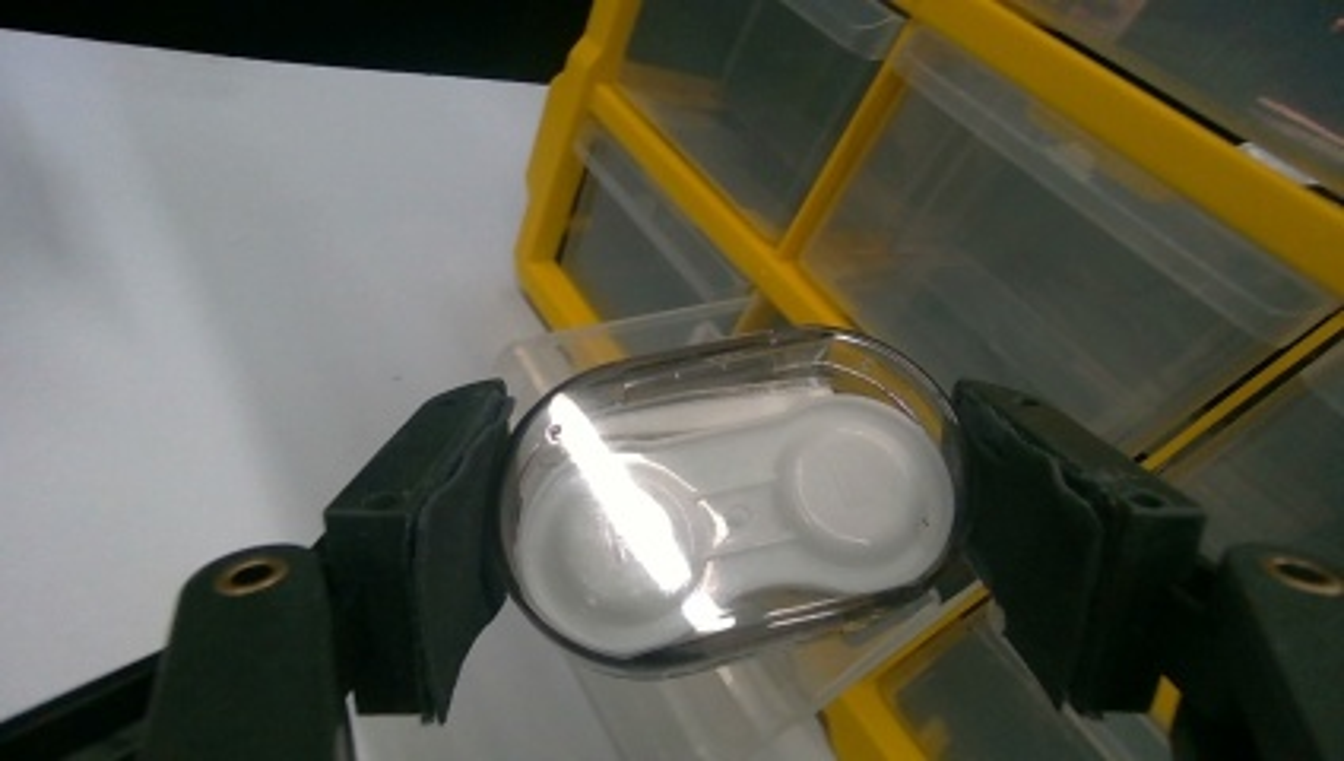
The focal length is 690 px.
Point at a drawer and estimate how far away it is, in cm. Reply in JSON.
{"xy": [1006, 252], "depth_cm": 18.5}
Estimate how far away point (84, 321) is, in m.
0.259
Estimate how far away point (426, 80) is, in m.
0.493
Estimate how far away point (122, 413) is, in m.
0.239
